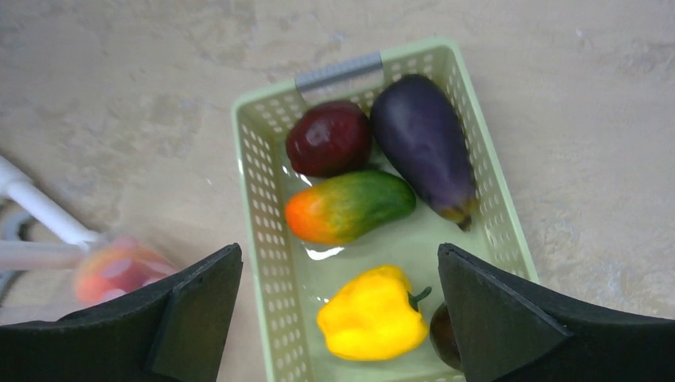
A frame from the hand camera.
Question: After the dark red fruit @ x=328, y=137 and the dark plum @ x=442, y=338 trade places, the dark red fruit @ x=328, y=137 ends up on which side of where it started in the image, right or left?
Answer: right

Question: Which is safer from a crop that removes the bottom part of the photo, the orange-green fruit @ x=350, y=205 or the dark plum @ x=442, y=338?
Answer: the orange-green fruit

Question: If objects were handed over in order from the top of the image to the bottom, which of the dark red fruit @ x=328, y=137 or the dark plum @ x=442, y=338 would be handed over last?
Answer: the dark plum

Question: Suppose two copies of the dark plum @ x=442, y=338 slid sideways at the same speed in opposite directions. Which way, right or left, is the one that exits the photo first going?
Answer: right

